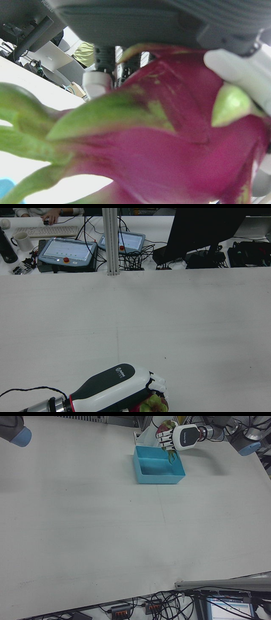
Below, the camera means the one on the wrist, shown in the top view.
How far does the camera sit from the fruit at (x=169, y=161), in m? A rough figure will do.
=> about 0.10 metres
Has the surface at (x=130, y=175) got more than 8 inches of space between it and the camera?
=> no
